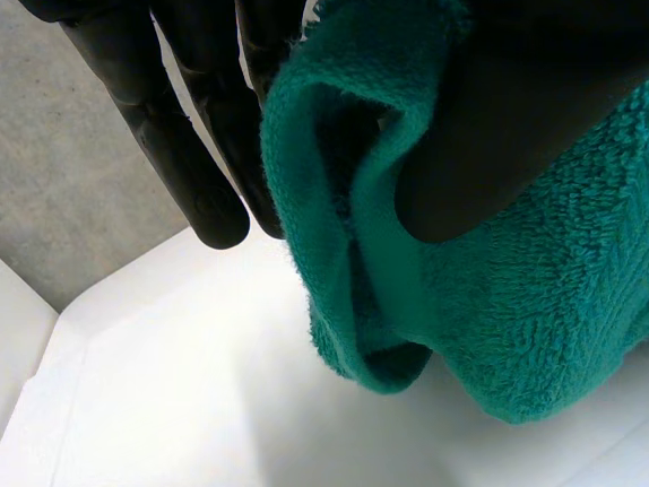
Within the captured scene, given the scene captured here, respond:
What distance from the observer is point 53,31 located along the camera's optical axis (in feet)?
1.70

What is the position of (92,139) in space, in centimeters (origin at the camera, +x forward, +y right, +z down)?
(57.6, -29.9, -13.4)

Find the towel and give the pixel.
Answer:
[561, 274]

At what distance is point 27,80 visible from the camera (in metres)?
0.53

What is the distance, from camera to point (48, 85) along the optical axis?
53.6cm

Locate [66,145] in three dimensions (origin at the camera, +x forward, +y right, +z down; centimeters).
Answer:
(56.8, -32.8, -12.5)

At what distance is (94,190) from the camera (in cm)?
60.3

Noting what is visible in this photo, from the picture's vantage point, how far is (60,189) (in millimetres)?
587

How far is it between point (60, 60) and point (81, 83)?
31 mm

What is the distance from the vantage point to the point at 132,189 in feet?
2.03

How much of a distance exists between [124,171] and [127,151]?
0.088 ft

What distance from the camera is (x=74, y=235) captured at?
617 mm

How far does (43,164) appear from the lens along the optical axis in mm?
569
